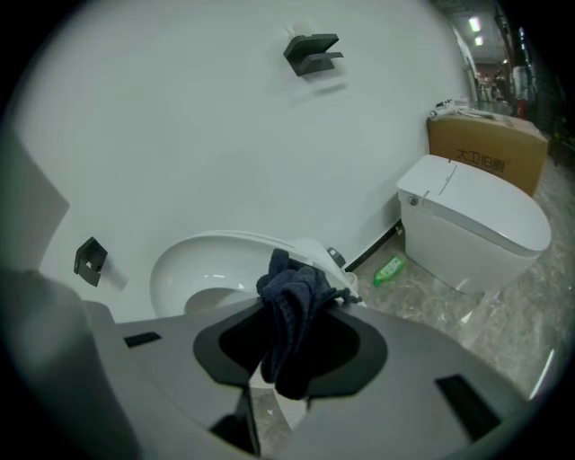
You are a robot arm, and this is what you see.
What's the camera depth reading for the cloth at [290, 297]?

8.7 centimeters

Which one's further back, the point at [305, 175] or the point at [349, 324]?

The point at [305, 175]

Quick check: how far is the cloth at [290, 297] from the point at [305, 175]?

45.1 centimeters

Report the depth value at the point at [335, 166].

48.5 centimeters

